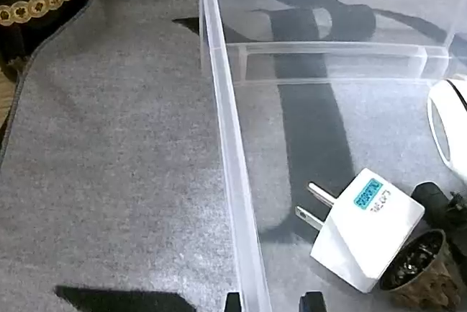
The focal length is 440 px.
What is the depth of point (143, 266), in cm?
17.9
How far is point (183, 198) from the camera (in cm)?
20.2
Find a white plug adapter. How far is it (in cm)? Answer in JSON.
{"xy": [370, 231], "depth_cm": 15.3}
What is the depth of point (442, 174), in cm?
22.5
